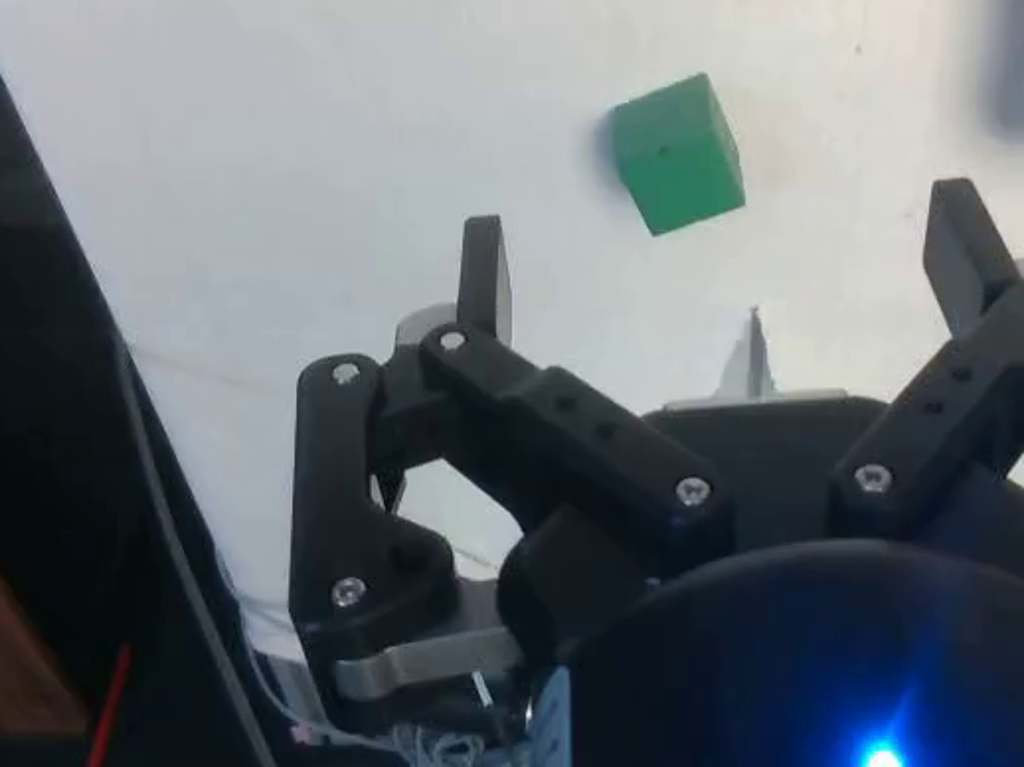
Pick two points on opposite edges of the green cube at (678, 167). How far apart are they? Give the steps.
Real size ≈ 6.9 cm
Edge pixels: (651, 91), (698, 221)
Size in pixels = √((698 − 651)² + (221 − 91)²) = 138 px
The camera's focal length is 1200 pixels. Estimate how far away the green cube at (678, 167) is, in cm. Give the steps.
Distance from the camera = focal length × real size ÷ size in pixels = 1200 × 6.9 ÷ 138 = 60.0 cm
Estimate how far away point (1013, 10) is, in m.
0.565
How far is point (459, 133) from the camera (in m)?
0.618
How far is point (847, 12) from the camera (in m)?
0.568
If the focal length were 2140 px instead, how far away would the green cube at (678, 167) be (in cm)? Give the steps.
Distance from the camera = focal length × real size ÷ size in pixels = 2140 × 6.9 ÷ 138 = 107.0 cm
